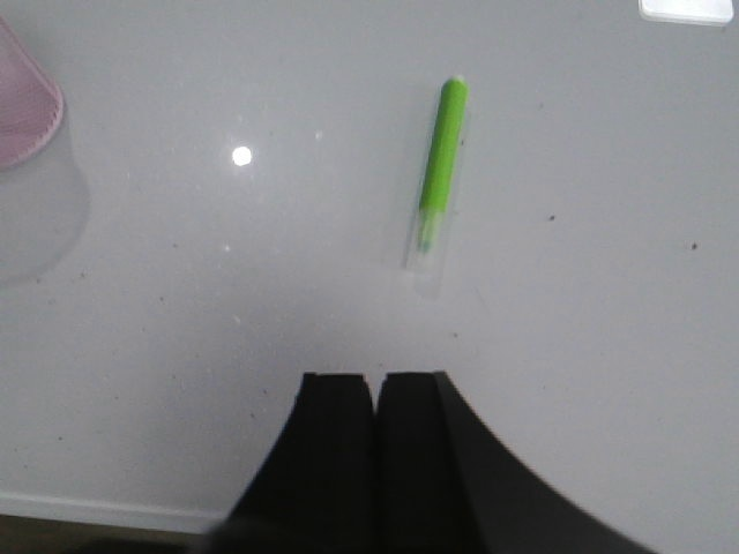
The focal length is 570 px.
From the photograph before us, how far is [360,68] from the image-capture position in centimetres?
37.3

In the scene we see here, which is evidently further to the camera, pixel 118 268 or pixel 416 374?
pixel 118 268

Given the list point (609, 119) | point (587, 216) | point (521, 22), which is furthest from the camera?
point (521, 22)

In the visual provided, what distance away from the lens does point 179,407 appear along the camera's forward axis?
29.5 centimetres

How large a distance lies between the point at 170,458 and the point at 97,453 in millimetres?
36

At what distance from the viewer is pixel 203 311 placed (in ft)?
1.027

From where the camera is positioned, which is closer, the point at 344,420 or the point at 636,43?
the point at 344,420

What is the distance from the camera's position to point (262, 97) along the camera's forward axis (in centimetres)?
36.4

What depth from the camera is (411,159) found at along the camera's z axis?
1.143 ft

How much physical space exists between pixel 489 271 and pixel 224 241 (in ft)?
0.500

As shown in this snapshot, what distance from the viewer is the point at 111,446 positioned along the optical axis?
28.8cm

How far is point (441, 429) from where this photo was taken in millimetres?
96

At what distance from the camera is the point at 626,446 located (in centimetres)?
28.9

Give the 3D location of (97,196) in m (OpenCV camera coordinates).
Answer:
(-0.158, -0.039, 0.338)

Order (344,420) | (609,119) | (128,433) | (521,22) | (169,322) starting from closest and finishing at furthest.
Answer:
(344,420)
(128,433)
(169,322)
(609,119)
(521,22)

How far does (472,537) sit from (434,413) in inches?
1.24

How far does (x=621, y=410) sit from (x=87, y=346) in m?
0.283

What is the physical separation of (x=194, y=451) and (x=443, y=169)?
0.676ft

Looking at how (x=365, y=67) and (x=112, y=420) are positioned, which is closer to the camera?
(x=112, y=420)

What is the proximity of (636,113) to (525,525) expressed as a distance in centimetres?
35.1

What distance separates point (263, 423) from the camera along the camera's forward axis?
29.2cm

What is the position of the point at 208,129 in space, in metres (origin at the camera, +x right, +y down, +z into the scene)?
(-0.098, -0.083, 0.355)

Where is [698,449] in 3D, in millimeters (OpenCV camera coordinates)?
(168, 94, 289)
